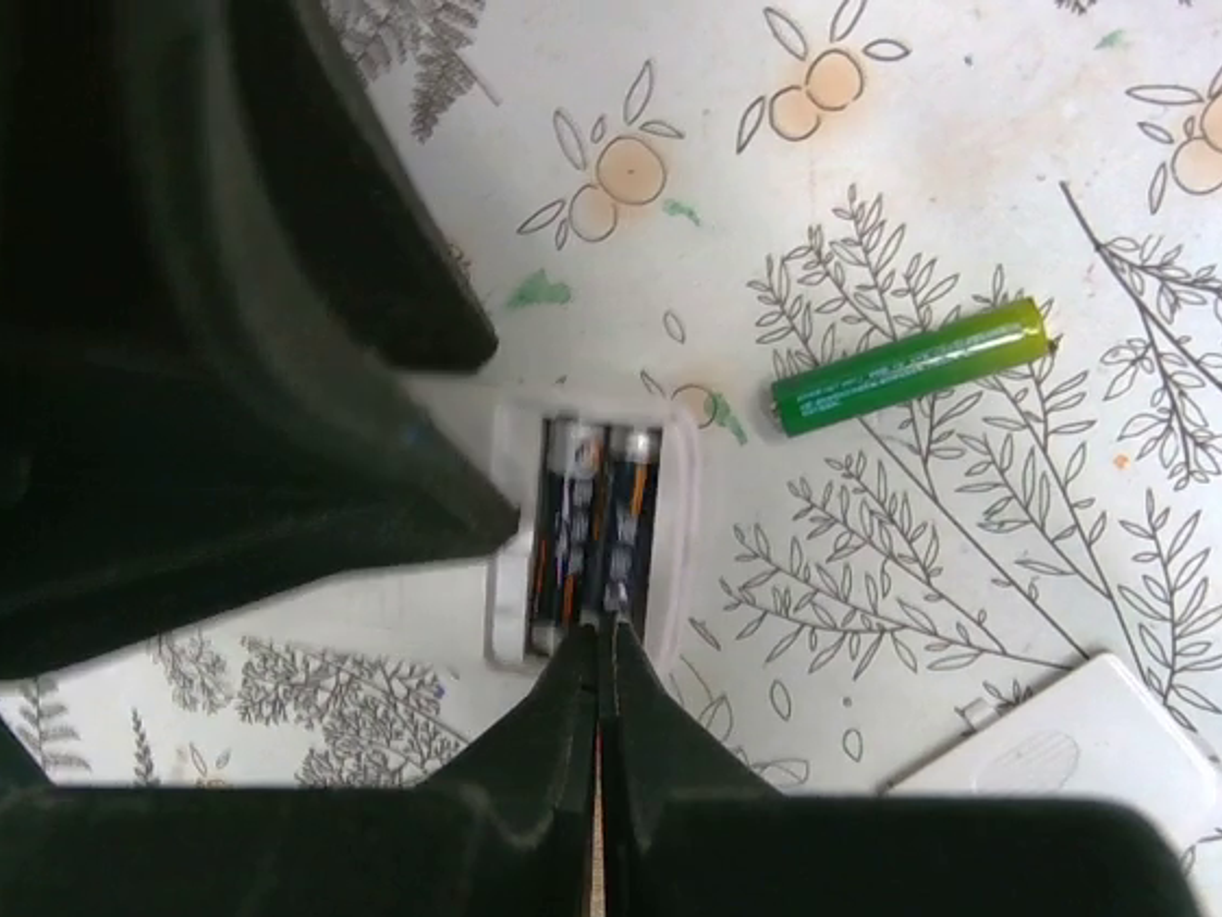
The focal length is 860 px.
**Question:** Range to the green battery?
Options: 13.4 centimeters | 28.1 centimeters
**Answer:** 13.4 centimeters

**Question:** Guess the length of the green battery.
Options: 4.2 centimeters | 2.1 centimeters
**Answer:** 4.2 centimeters

